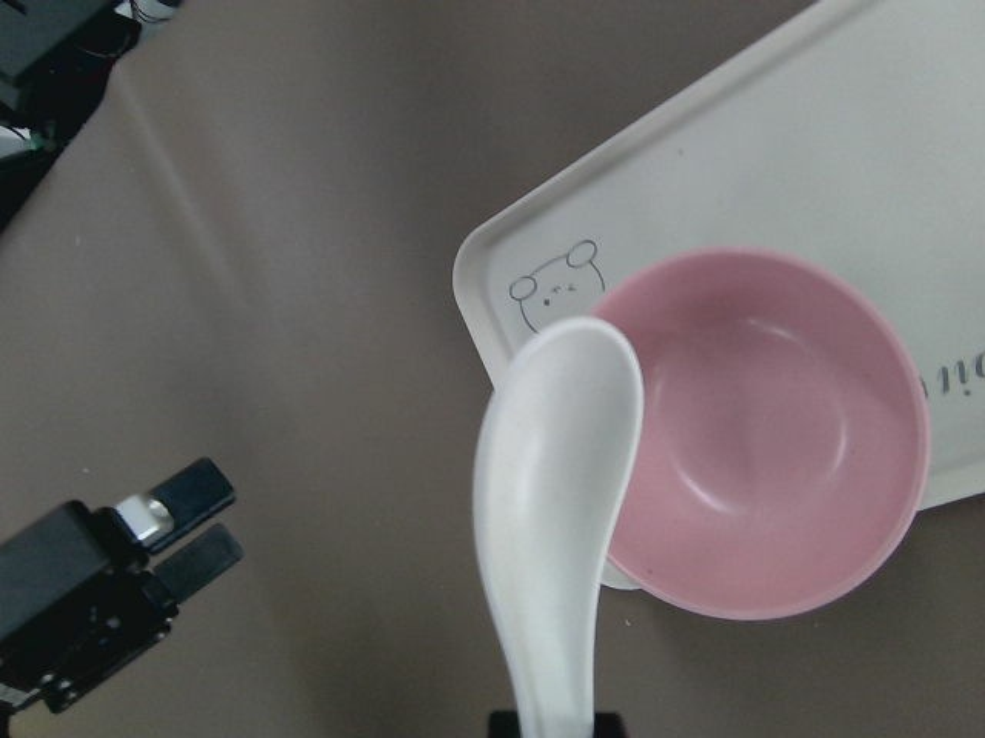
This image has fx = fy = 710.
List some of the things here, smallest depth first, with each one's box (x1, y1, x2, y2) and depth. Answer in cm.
pink bowl: [594, 249, 930, 620]; 29.5 cm
white tray: [454, 0, 985, 507]; 31.8 cm

